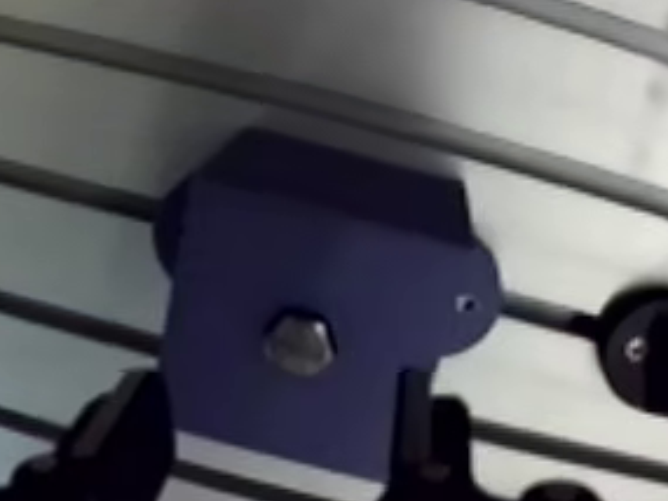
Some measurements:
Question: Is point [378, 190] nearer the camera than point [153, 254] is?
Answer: Yes.

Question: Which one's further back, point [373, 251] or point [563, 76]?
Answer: Checking point [373, 251] against point [563, 76], the farther from the camera turns out to be point [563, 76].

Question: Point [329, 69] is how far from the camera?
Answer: The distance between the camera and point [329, 69] comes out to 28.5 cm.

